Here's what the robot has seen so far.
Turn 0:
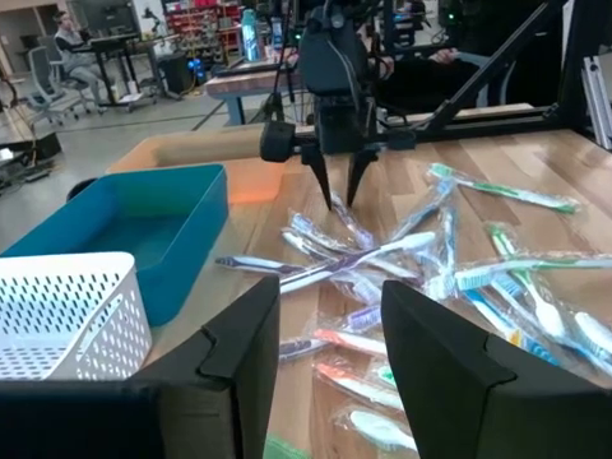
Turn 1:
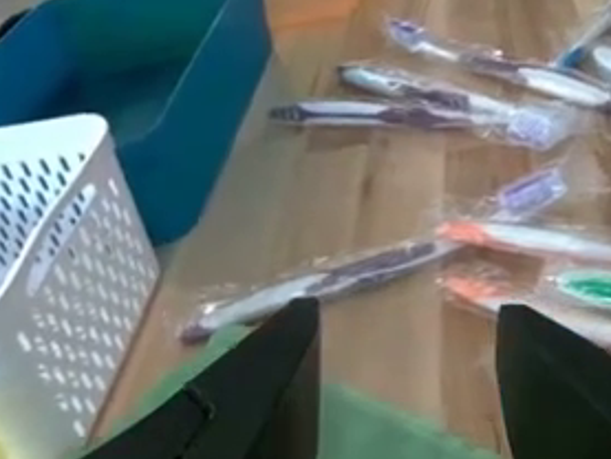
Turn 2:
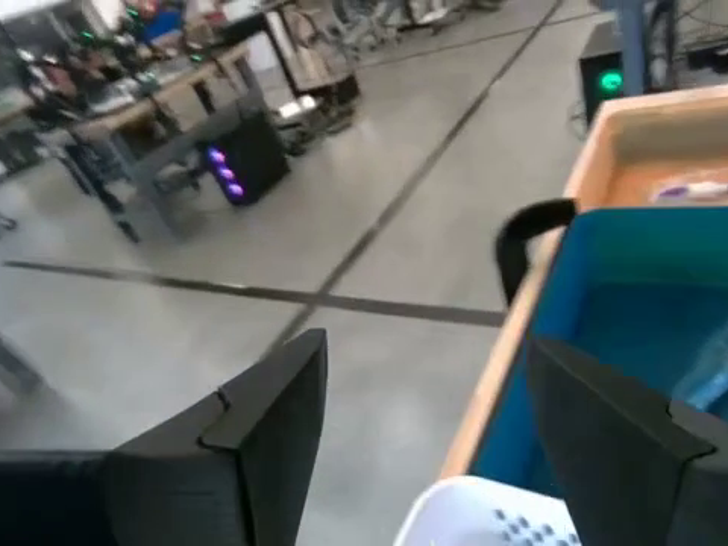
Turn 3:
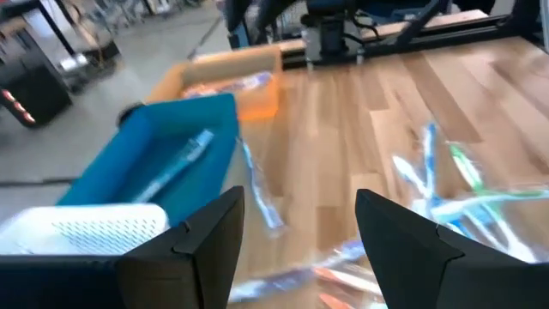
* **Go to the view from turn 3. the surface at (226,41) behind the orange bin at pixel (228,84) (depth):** 3.051 metres
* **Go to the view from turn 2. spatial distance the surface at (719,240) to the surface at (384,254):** 1.938 metres
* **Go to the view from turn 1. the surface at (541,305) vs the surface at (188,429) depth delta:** 0.204 metres
